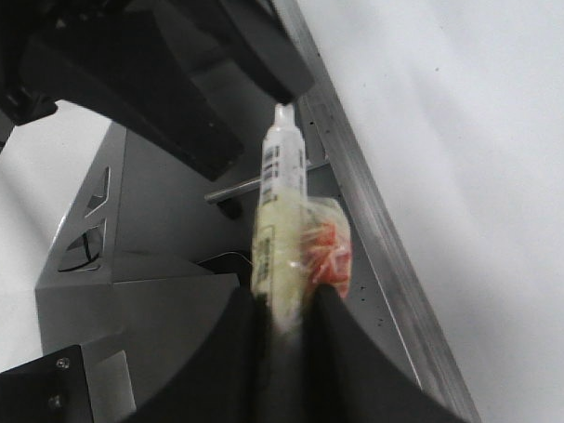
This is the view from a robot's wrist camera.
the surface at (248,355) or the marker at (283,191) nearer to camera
surface at (248,355)
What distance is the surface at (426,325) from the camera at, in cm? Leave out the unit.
22.0
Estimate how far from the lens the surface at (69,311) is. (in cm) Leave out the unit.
49.7
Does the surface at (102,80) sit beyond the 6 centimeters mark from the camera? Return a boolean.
true
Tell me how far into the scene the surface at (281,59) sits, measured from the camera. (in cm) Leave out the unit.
13.1
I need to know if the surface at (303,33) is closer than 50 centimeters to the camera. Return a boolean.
true
